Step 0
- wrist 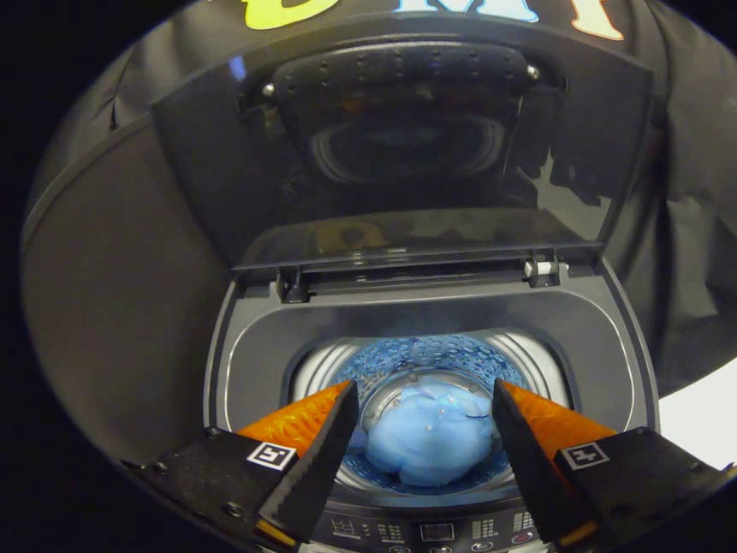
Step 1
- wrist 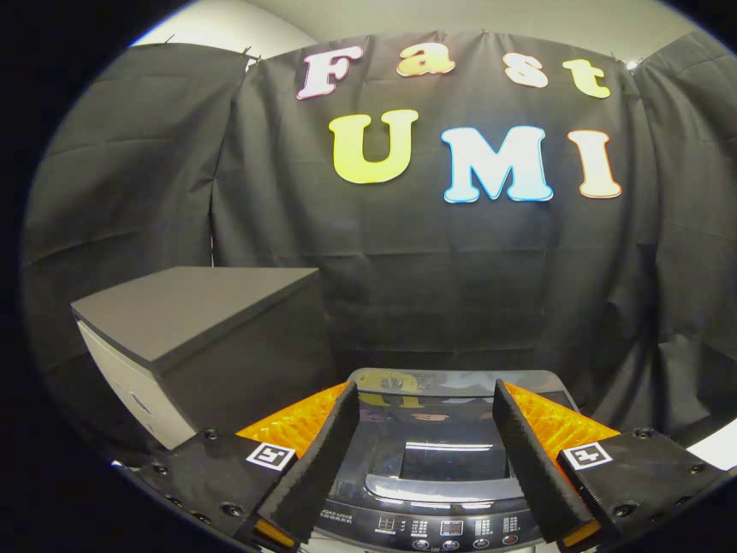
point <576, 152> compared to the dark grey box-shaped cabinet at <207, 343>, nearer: the dark grey box-shaped cabinet at <207, 343>
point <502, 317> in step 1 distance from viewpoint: 83 cm
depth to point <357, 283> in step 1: 95 cm
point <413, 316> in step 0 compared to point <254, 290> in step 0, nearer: point <413, 316> in step 0
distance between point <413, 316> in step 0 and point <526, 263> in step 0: 11 cm
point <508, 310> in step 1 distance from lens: 82 cm
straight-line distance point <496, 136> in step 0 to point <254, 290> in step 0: 25 cm
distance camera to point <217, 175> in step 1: 90 cm
